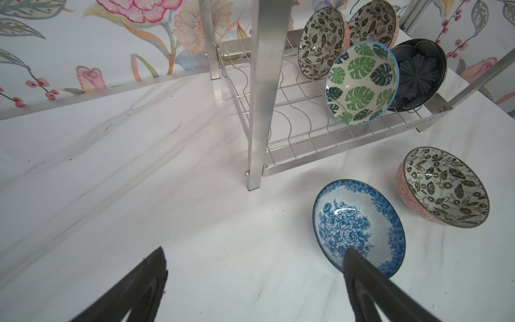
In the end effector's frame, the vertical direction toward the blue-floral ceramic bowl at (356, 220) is down.
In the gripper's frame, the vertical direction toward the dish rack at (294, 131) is down.
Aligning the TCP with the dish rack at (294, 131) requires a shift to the right.
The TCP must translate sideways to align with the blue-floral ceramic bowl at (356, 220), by 160mm right.
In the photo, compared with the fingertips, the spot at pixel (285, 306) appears lower.
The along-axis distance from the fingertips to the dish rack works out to 287mm.
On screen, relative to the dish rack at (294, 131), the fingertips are lower.
